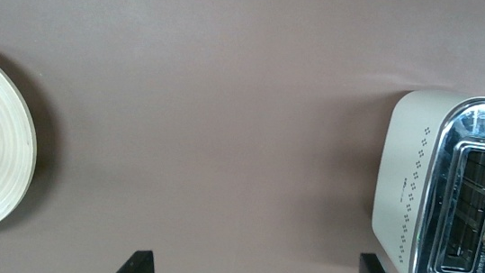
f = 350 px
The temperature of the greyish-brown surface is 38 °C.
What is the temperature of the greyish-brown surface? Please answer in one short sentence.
The temperature of the surface is 38 °C.
Moving forward 4 in along where it's aimed, does the hand stay short of the toaster seen at (416, 186)?
yes
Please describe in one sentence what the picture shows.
The picture shows a plain greyish-brown surface with a white and chrome toaster at the right edge, part of a round white object at the left edge, and two dark gripper fingertips at the bottom.
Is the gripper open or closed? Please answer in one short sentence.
The gripper is open.
sideways move needed to align with the toaster seen at (416, 186)? Roughly is fine.
7 in to the right
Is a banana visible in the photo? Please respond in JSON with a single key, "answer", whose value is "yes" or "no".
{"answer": "no"}
